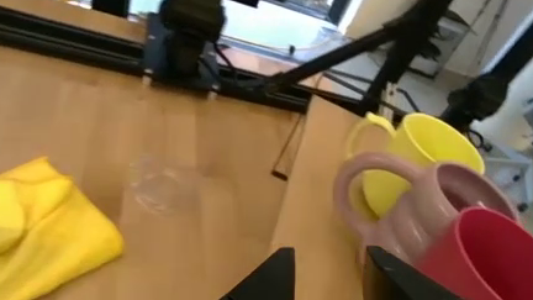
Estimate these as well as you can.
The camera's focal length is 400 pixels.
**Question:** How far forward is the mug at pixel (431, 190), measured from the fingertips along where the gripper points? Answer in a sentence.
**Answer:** To be level with the mug at pixel (431, 190), the gripper must still advance 16.7 centimeters.

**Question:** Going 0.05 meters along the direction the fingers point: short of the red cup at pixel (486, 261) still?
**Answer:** Yes

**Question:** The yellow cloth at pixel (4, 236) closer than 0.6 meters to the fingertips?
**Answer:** Yes

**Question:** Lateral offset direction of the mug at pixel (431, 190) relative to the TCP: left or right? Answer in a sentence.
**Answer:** Measured against the claw, the mug at pixel (431, 190) lies right.

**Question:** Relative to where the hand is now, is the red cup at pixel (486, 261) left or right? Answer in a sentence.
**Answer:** In the photo, the red cup at pixel (486, 261) is found to the right of the gripper.

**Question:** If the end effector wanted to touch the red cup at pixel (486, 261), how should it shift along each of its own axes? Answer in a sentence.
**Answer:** Shift 11.0 centimeters to the right, 6.8 centimeters down and 12.0 centimeters forward.

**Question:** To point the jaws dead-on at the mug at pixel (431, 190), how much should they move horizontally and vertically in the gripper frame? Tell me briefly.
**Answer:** You'd move 8.7 centimeters to the right and 3.9 centimeters down.

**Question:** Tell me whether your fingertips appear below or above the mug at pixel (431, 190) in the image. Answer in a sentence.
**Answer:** The fingertips appear below the mug at pixel (431, 190) in the image.

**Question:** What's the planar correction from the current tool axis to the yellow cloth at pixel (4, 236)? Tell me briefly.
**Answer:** Move 27.3 centimeters to the left and 10.5 centimeters down.

